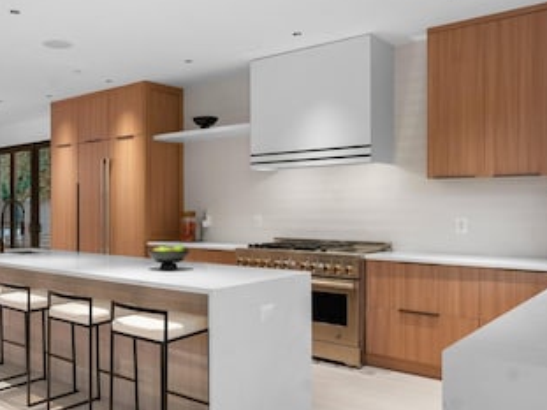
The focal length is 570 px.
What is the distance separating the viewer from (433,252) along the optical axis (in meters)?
4.84

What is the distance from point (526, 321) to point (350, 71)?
328 cm

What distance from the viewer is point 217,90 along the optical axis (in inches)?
241

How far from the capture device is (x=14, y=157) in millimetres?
8825

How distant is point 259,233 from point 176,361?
265 centimetres

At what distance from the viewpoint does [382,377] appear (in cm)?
437

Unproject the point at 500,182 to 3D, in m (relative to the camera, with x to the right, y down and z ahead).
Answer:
(1.65, -0.17, 4.58)

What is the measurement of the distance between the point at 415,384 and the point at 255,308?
1780 millimetres

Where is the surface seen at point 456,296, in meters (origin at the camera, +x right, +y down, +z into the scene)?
(1.22, 0.63, 4.16)

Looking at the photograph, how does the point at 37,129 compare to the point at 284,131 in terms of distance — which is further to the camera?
the point at 37,129

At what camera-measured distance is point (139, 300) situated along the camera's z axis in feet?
11.2

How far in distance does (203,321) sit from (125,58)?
9.88 feet

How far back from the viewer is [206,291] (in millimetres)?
2690

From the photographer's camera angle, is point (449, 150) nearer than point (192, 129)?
Yes

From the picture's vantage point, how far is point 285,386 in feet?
10.7

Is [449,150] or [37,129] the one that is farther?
[37,129]

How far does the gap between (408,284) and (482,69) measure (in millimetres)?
1621

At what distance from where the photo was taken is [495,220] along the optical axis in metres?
4.61

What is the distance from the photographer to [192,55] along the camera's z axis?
5.06 meters

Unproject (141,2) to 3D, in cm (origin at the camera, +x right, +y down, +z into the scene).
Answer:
(-89, -136, 374)

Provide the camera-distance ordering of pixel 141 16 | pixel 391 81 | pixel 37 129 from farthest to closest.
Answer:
pixel 37 129 → pixel 391 81 → pixel 141 16

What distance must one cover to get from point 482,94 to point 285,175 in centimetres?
192

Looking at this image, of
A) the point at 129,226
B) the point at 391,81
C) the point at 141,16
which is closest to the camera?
the point at 141,16
